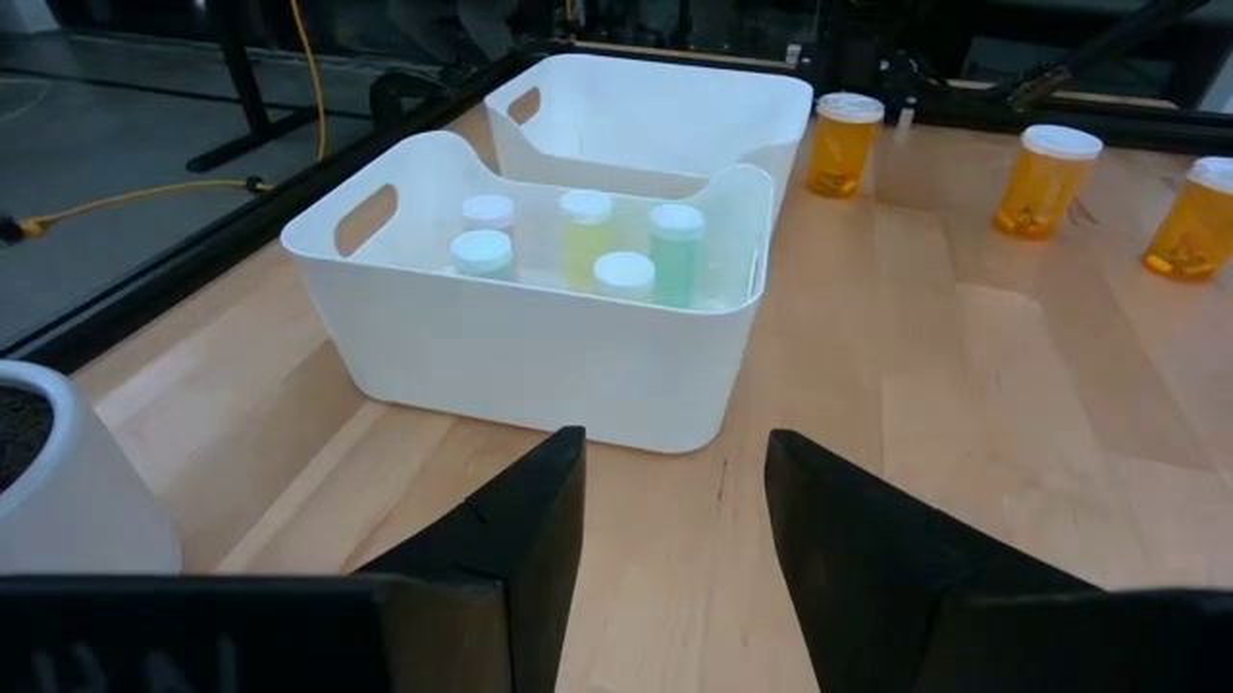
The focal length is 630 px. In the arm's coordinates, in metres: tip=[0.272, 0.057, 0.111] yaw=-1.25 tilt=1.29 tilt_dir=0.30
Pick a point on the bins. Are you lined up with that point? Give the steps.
Bins: at (646, 393)
Spot straight below the gripper: below the picture
Error right in the picture ≈ 0.003 m
Error up in the picture ≈ 0.111 m
Picture right, in the arm's axes = (cos(yaw), sin(yaw)) = (cos(-1.25), sin(-1.25)) = (0.315, -0.949)
Picture up, in the arm's axes = (-sin(yaw), cos(yaw)) = (0.949, 0.315)
Move = error right * picture right + error up * picture up = 0.003 * (0.315, -0.949) + 0.111 * (0.949, 0.315) = (0.106, 0.032) m
New position = tip + move = (0.272, 0.057) + (0.106, 0.032) = (0.378, 0.089) m
Length of the move = sqrt(0.106^2 + 0.032^2) = 0.111 m
Lined up (within 0.02 m)? 0.111 >= 0.02, so no
